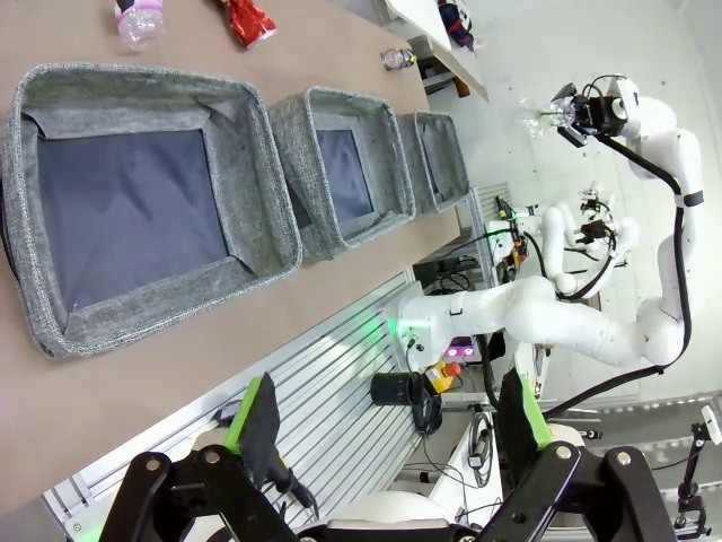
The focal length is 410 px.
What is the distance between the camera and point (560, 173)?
127.78 inches

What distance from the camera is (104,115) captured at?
321 mm

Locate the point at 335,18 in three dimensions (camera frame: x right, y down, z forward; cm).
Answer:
(-6.3, -53.7, 73.5)

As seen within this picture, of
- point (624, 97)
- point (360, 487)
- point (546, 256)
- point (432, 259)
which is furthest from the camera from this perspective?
point (432, 259)

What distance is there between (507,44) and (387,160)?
3220mm

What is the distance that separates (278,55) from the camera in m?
0.574

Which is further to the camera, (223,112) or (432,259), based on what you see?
(432,259)

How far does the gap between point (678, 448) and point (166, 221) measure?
13.673 ft

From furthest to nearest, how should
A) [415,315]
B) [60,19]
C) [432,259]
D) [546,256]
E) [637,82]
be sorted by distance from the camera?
[637,82] > [432,259] > [546,256] > [415,315] > [60,19]

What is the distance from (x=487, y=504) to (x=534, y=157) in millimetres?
3012

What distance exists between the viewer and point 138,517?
0.069 m

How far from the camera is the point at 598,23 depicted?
2.609m

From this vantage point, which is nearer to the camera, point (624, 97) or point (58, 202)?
point (58, 202)

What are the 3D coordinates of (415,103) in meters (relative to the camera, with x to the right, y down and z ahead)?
(0.134, -0.465, 1.028)

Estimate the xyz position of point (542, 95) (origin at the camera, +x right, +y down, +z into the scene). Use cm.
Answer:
(153.5, -158.1, 310.7)

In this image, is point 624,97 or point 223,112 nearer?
point 223,112

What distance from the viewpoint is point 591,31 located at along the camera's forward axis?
2.669 meters

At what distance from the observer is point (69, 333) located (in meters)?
0.278

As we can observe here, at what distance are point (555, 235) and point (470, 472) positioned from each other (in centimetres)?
125.0

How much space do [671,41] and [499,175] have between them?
6.925ft

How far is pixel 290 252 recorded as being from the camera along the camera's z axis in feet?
1.476

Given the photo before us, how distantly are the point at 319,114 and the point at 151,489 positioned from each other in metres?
0.631

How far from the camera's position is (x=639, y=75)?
2.600 m
